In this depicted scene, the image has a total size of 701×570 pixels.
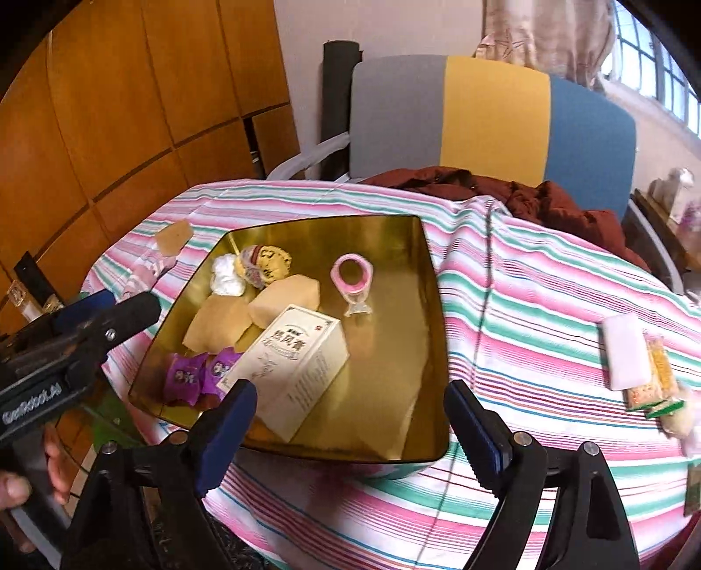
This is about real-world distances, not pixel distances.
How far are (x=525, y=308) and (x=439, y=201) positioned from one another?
26.7cm

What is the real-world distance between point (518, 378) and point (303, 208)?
43.7 cm

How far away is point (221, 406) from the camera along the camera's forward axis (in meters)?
0.086

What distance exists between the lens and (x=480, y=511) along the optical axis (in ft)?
0.456

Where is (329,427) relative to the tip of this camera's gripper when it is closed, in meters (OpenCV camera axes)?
(-0.017, 0.063, 0.077)

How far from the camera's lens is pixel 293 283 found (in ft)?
0.904

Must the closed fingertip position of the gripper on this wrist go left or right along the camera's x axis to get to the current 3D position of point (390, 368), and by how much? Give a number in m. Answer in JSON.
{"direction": "right", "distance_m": 0.036}

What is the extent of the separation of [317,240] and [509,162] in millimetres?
768

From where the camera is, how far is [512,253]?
32.6cm

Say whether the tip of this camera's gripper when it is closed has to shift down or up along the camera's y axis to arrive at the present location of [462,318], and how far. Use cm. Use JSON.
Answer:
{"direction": "up", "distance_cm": 2.5}

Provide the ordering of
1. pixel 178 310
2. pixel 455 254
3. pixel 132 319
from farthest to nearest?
1. pixel 455 254
2. pixel 178 310
3. pixel 132 319

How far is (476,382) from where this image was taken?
215 mm

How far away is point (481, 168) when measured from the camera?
29.63 inches

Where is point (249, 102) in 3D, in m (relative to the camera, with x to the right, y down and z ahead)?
(-0.468, -0.960, 0.930)

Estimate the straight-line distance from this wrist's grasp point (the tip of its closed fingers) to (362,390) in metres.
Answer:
0.104

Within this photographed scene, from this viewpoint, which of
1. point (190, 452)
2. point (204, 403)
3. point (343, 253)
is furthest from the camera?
point (343, 253)

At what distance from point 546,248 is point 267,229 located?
41.4cm

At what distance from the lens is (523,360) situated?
8.81 inches

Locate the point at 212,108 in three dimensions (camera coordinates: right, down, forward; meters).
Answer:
(-0.569, -0.822, 0.784)

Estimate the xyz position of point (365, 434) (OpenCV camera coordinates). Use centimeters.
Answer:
(1.3, 10.2, 19.9)

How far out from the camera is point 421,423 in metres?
0.199

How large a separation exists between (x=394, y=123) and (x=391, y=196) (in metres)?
0.594

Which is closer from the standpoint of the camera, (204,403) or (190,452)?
(190,452)

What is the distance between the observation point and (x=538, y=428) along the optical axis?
6.94 inches

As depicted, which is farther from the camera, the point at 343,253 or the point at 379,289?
the point at 343,253

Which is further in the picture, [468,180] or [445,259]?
[468,180]

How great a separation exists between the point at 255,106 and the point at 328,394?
135.3cm
